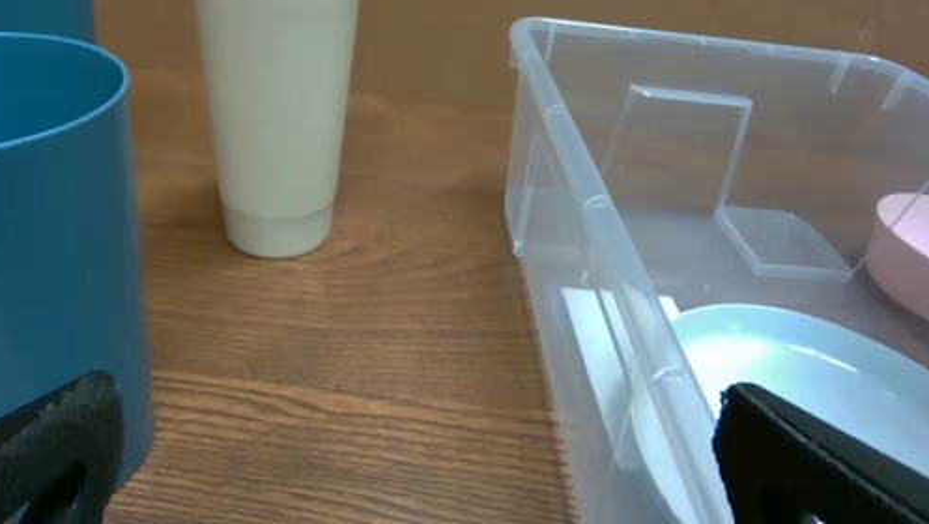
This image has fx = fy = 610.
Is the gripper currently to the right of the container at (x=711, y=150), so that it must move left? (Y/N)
N
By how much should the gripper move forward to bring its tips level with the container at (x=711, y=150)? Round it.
It's 34cm.
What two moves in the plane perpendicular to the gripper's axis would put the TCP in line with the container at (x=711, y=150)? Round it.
You'd move 21cm to the right and 10cm down.
